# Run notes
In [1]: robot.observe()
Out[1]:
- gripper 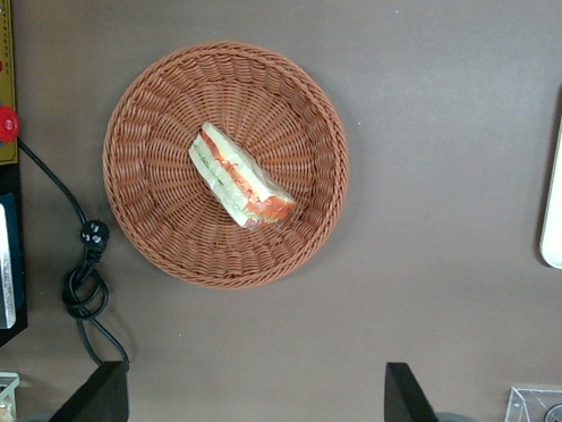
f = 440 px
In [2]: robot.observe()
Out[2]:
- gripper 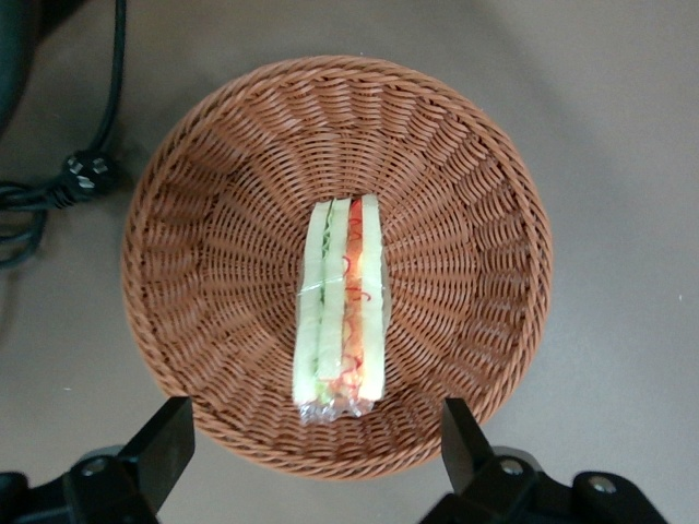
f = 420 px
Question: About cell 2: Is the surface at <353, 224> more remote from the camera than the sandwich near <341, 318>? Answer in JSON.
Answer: {"estimate": true}

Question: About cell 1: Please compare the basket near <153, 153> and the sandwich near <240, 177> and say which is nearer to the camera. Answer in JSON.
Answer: {"estimate": "sandwich"}

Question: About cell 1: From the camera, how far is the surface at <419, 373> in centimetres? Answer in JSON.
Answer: {"estimate_cm": 63.3}

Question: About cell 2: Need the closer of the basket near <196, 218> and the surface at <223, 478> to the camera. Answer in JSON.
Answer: {"estimate": "basket near <196, 218>"}

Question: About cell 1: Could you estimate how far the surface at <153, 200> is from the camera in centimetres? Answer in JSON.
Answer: {"estimate_cm": 57.5}

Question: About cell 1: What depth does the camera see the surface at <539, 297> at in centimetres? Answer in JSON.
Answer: {"estimate_cm": 61.0}

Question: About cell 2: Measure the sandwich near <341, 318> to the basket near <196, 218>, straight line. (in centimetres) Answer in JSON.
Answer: {"estimate_cm": 14.7}

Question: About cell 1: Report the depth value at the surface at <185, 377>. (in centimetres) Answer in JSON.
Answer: {"estimate_cm": 63.7}

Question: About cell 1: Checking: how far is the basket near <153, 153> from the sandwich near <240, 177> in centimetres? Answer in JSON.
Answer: {"estimate_cm": 15.0}

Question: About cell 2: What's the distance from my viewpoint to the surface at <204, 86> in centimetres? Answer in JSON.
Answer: {"estimate_cm": 32.3}

